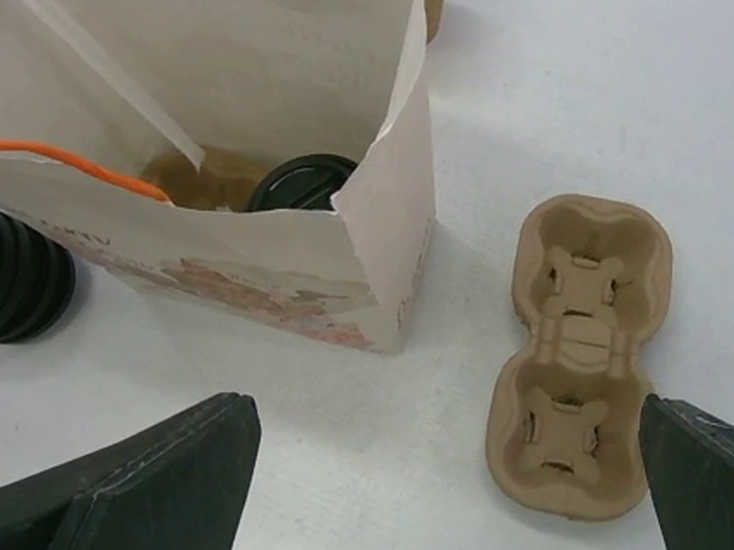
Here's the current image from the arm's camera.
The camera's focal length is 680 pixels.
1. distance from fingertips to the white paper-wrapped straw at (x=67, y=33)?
My estimate: 325 millimetres.
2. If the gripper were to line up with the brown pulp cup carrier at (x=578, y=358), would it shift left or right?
Right, as far as I can tell.
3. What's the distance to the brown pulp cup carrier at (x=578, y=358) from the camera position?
That's 429 millimetres.
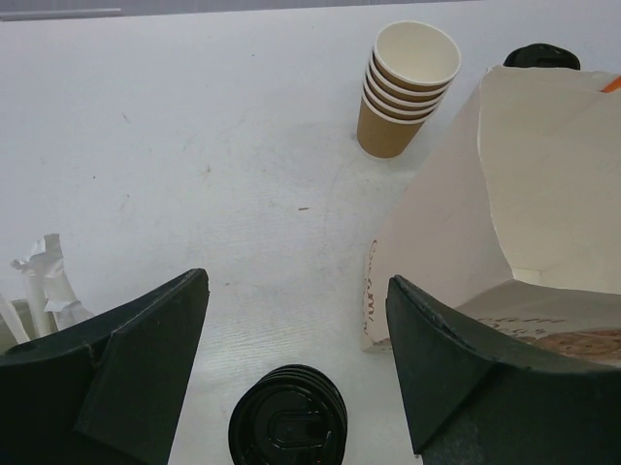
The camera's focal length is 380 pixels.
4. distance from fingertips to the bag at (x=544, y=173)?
My estimate: 224 millimetres.
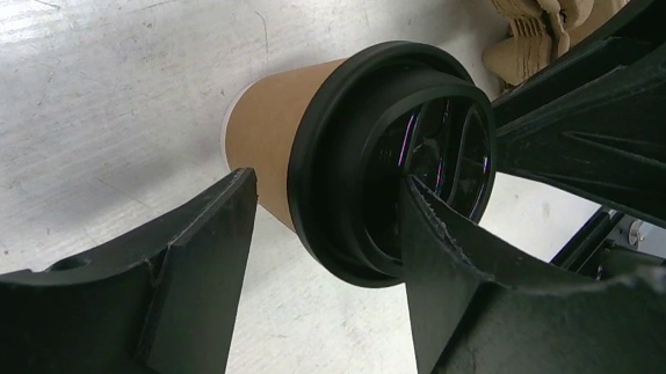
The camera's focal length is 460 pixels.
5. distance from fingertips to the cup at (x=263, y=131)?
My estimate: 36 millimetres.
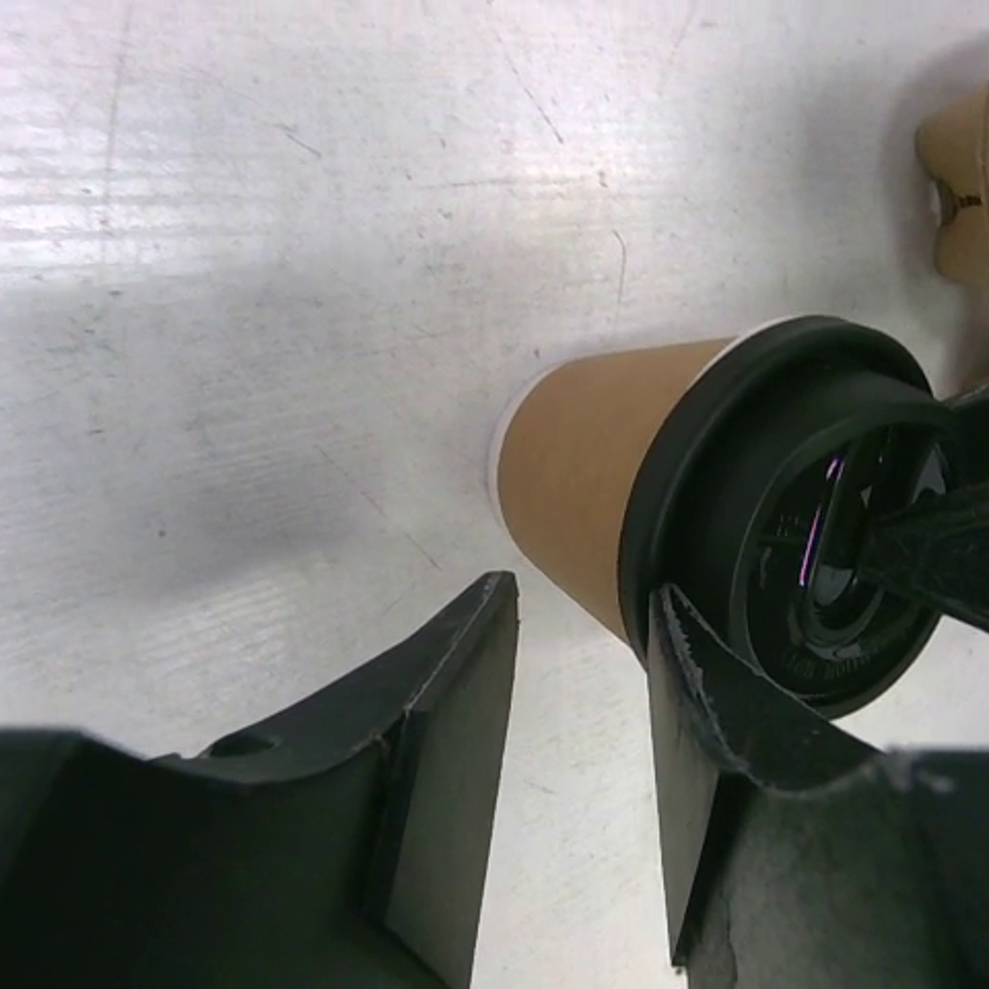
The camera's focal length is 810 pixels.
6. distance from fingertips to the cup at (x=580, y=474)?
My estimate: 36 millimetres.
